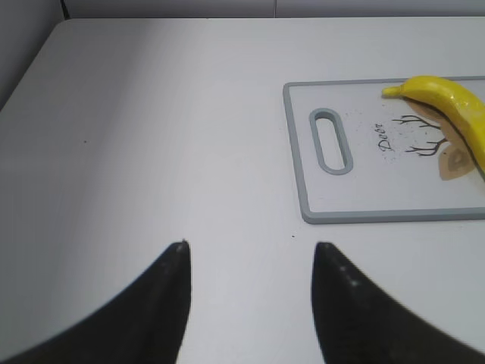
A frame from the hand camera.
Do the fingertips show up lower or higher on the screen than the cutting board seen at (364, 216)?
In the photo, the fingertips appear lower than the cutting board seen at (364, 216).

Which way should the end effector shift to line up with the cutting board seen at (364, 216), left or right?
The answer is right.

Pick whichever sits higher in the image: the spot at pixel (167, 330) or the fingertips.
In the image, the fingertips appear higher than the spot at pixel (167, 330).

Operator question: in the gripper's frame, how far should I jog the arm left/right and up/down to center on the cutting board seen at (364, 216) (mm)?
Go 122mm right and 108mm down.

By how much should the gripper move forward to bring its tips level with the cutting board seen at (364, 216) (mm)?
Close to 247mm.

